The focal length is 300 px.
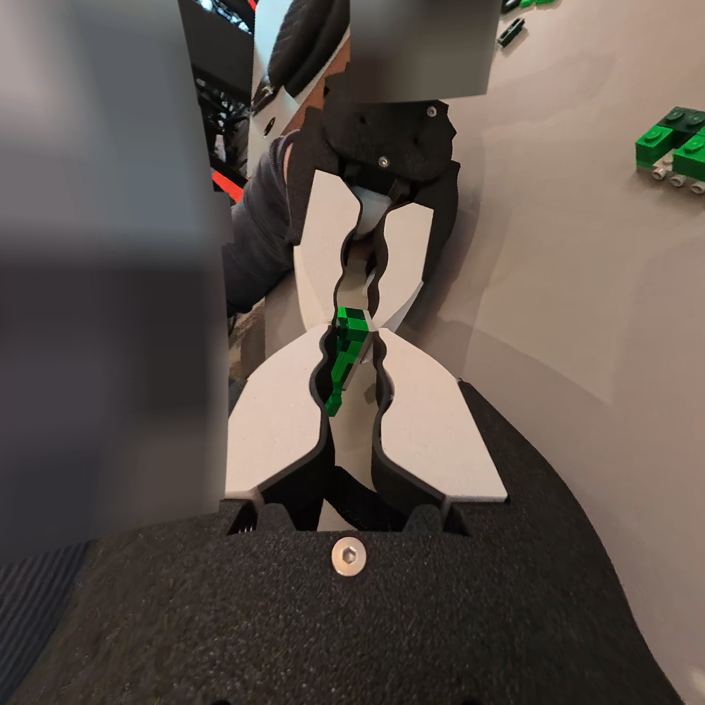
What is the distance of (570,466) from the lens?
120 mm

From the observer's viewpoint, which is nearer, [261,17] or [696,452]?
[696,452]

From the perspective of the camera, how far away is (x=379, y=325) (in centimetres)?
15.2

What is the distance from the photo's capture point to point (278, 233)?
0.885 feet

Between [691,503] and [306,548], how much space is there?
12.8cm

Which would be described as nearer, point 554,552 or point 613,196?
point 554,552

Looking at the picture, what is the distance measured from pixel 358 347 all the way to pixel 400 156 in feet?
0.338

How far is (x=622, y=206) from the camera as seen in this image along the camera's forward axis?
0.134 metres

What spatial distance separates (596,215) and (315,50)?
0.417 metres

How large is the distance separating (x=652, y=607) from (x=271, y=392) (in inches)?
5.53

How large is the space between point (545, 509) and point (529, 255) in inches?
5.48

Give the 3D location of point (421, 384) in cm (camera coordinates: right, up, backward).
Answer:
(2.2, -1.0, -9.3)

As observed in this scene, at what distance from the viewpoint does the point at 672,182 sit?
0.122 metres

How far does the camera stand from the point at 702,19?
134mm

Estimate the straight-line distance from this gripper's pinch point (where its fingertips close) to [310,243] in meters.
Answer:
0.049

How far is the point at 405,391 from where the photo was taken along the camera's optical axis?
0.294ft

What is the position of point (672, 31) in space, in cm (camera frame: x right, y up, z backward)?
(15.2, 15.3, -14.1)

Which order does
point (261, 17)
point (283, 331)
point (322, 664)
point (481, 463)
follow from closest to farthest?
point (322, 664)
point (481, 463)
point (283, 331)
point (261, 17)

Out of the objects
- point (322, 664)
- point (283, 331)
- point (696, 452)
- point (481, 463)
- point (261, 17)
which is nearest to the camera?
point (322, 664)

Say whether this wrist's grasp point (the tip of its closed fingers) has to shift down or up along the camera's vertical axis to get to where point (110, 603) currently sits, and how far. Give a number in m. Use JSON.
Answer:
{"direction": "down", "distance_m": 0.050}

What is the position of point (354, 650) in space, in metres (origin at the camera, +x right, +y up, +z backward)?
(0.000, -0.040, -0.040)

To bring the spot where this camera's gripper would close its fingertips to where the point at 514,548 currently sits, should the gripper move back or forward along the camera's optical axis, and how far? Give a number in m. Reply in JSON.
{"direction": "back", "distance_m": 0.089}

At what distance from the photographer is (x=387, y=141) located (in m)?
0.154

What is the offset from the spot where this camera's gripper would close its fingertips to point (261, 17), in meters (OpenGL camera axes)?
(-0.273, 0.992, -0.742)

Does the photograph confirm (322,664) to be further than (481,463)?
No

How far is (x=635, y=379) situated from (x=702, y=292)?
3.8 cm

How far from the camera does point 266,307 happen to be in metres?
0.356
